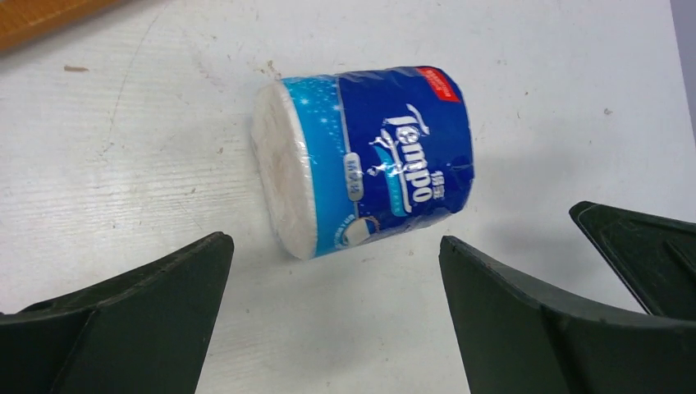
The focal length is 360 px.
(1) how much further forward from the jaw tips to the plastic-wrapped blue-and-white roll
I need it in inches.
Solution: Around 2.3 inches.
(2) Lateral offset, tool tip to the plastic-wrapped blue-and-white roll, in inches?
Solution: 0.5 inches to the right.
